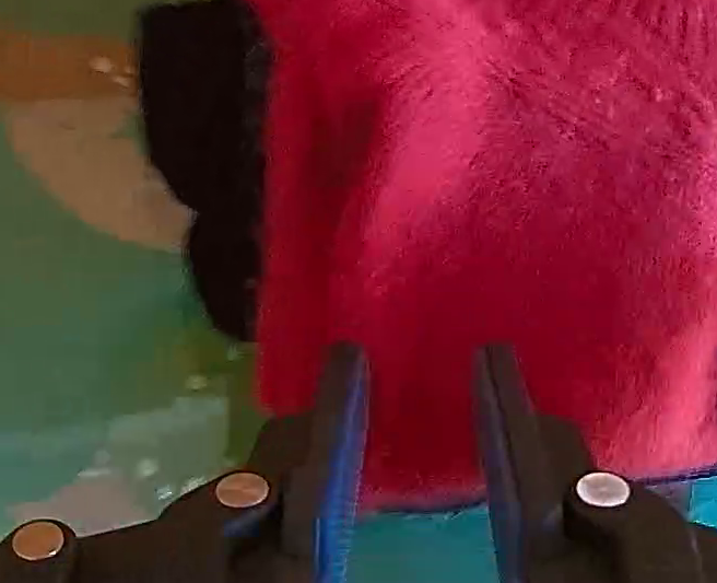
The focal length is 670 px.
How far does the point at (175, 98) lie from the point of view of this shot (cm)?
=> 25.4 cm
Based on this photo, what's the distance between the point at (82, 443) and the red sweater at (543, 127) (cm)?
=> 17.7 cm
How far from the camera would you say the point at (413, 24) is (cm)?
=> 17.4 cm
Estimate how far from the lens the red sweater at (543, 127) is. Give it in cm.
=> 18.1 cm
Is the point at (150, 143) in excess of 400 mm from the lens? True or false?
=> False
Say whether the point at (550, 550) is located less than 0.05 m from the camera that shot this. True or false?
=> False
